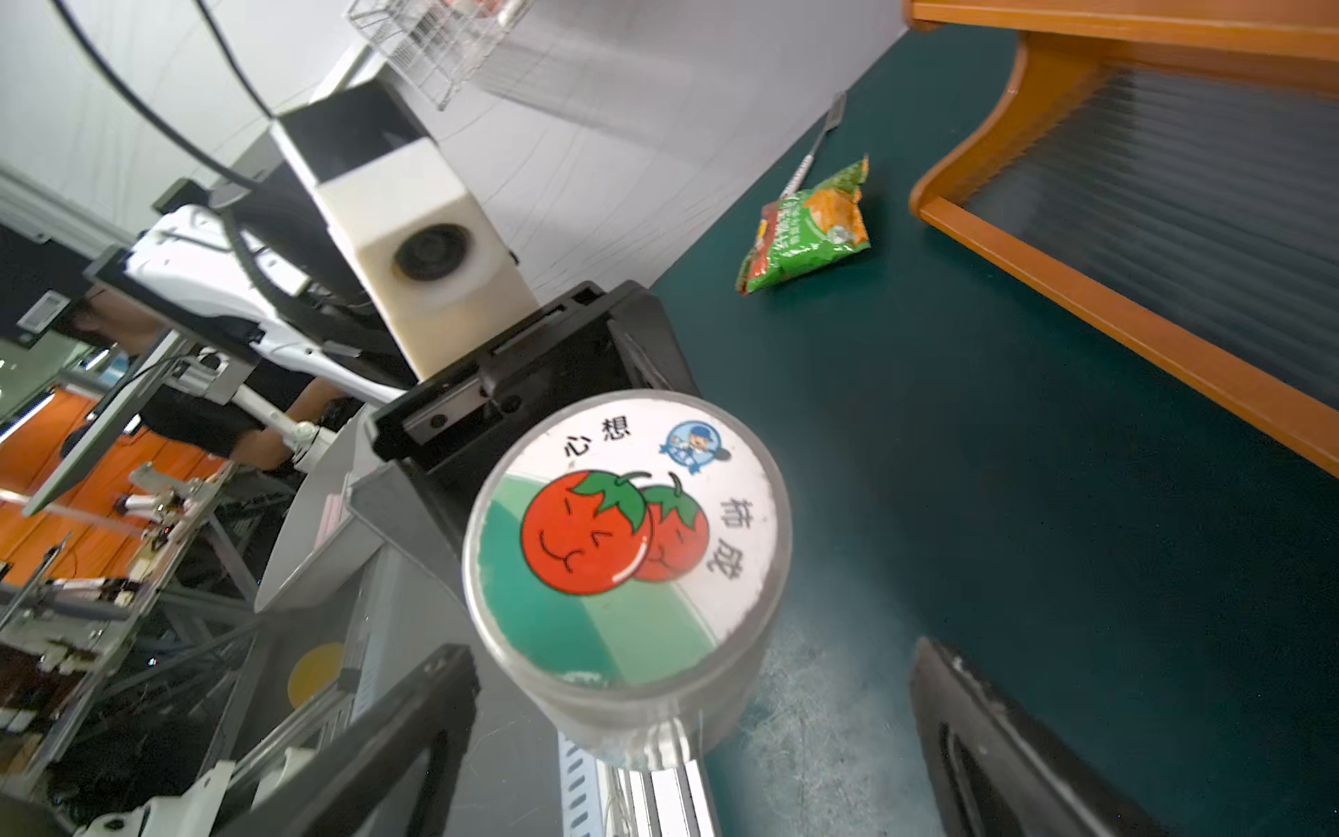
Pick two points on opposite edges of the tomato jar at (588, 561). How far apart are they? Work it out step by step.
Actual span ≈ 6.7 cm
Edge pixels: (468, 525), (773, 617)
Span in pixels = √((773 - 468)² + (617 - 525)²) = 319 px
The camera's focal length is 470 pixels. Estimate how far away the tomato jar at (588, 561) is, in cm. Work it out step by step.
Depth = focal length · actual span / span in pixels = 470 · 6.7 / 319 = 9.9 cm
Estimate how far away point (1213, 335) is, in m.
0.26
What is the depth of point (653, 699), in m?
0.09
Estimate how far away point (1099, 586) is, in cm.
24.3
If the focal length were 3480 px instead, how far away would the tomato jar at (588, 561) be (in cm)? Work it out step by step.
Depth = focal length · actual span / span in pixels = 3480 · 6.7 / 319 = 73.1 cm
